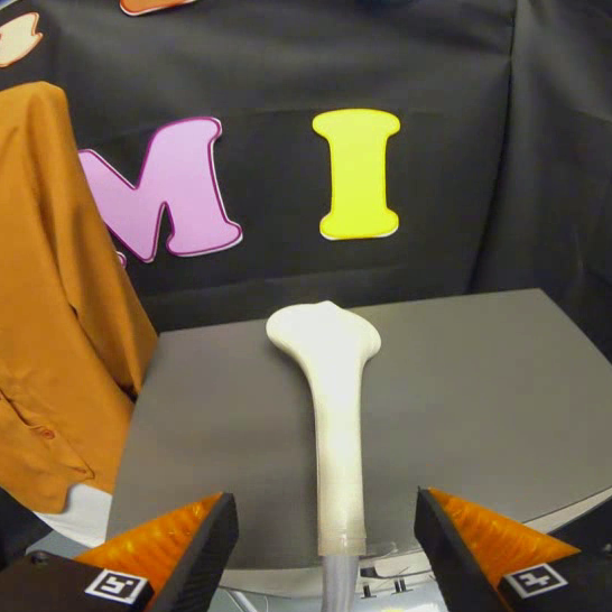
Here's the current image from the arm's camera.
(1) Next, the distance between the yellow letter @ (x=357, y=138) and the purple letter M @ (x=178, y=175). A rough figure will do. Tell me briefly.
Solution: Estimated: 34 centimetres.
